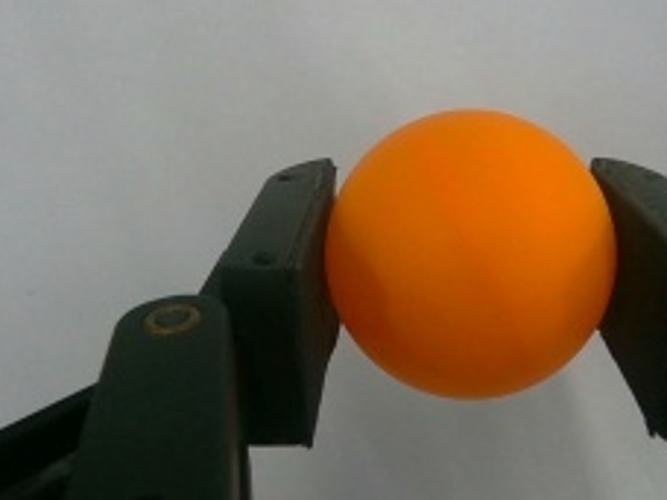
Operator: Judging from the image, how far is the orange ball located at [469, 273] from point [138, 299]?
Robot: 113 mm
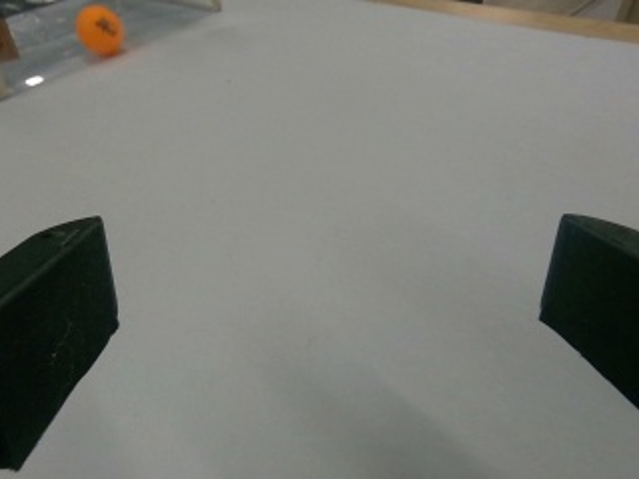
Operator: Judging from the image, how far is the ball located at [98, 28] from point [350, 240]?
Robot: 341 mm
